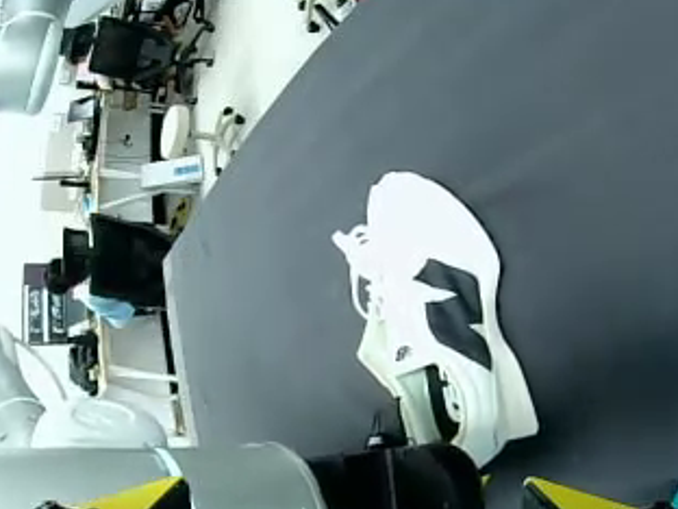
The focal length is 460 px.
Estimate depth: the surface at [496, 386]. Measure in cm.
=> 35.1
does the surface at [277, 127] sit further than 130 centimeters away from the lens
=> no
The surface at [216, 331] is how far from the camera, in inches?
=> 35.8
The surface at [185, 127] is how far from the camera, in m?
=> 2.521
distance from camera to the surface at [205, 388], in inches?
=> 37.7
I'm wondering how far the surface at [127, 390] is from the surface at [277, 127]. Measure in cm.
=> 278.9
